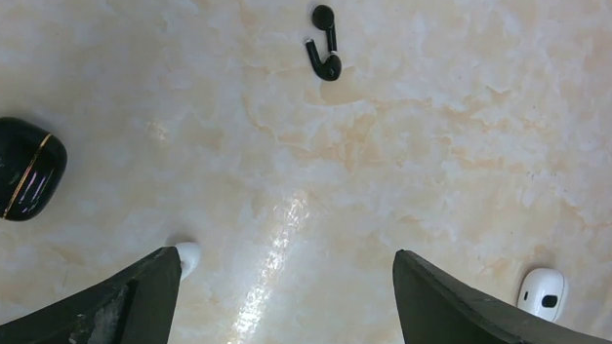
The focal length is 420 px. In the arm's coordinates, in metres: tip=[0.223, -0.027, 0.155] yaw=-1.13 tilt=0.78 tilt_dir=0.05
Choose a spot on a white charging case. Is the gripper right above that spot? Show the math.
White charging case: pixel (542, 294)
Going straight down, the gripper lands at: (207, 203)
Offset right in the image ≈ 0.296 m
Offset up in the image ≈ -0.097 m
Image right, in the arm's axes = (cos(yaw), sin(yaw)) = (cos(-1.13), sin(-1.13)) = (0.427, -0.904)
Image up, in the arm's axes = (-sin(yaw), cos(yaw)) = (0.904, 0.427)
Move = offset right * image right + offset up * image up = 0.296 * (0.427, -0.904) + (-0.097) * (0.904, 0.427) = (0.039, -0.309) m
Goal = tip + move = (0.223, -0.027) + (0.039, -0.309) = (0.262, -0.336) m
Distance to move = sqrt(0.039^2 + (-0.309)^2) = 0.311 m
Lined up (within 0.02 m)? 0.311 >= 0.02, so no
